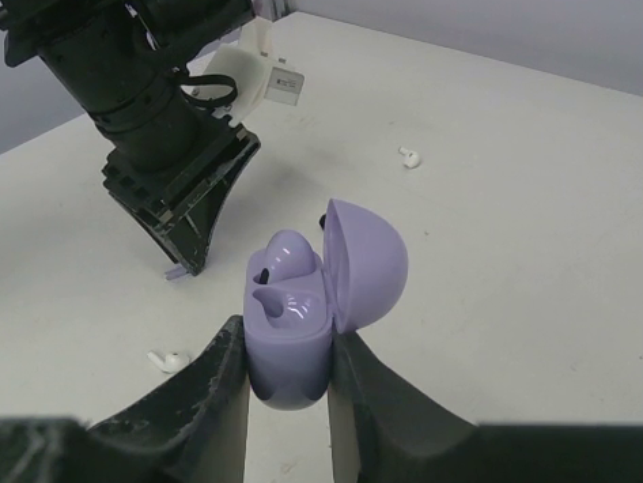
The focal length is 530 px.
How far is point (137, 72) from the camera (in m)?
0.303
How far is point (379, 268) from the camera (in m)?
0.114
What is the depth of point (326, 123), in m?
0.572
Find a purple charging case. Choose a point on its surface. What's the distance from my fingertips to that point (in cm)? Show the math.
Where the fingertips would meet: at (290, 329), depth ≈ 14.9 cm
Purple charging case: at (307, 295), depth ≈ 12.5 cm
Forward = object depth - fingertip depth = 12.5 - 14.9 = -2.4 cm
Right of the fingertips ≈ 0.4 cm
Down from the fingertips ≈ -1.1 cm
Total distance = sqrt(forward^2 + right^2 + down^2) = sqrt((-2.4)^2 + 0.4^2 + (-1.1)^2) = 2.7 cm
